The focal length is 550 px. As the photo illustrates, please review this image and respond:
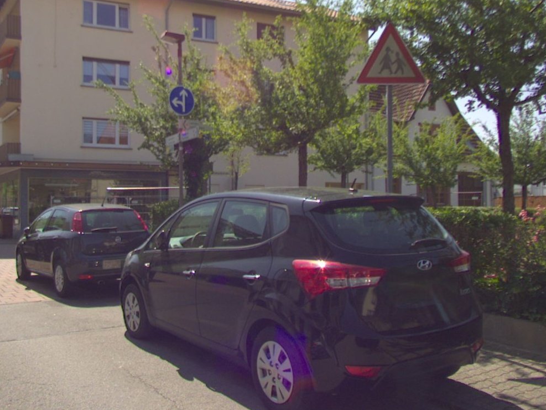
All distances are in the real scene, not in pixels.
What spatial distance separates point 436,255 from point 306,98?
5.34 metres

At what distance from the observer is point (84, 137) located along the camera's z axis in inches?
1001

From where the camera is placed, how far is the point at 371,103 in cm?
1009

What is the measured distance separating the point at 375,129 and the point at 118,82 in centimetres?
1388

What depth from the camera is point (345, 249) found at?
3.80 metres

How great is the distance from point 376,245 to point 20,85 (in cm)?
2331

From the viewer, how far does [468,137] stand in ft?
67.3

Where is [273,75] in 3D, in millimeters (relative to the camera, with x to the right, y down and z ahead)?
(-11, -2354, 10387)

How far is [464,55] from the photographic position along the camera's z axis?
7.24 m

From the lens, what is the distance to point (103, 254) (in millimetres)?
8462

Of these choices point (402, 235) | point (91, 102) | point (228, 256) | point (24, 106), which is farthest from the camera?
point (91, 102)

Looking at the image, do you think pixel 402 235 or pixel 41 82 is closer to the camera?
pixel 402 235

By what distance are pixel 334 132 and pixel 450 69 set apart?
2.64m

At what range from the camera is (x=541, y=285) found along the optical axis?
577 centimetres

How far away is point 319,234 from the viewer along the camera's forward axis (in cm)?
395

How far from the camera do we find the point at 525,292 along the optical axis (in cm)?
574

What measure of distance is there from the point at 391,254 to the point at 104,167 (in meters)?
21.3

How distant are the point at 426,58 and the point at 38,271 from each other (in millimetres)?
8592

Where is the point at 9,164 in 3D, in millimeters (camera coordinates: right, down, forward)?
(-11444, -1725, 22664)

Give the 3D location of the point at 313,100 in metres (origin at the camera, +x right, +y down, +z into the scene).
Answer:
(0.61, -1.62, 8.90)

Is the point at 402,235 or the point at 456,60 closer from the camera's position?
the point at 402,235

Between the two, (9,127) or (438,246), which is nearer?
(438,246)

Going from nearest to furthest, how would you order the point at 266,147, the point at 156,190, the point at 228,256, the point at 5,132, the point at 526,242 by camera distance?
the point at 228,256, the point at 526,242, the point at 266,147, the point at 5,132, the point at 156,190
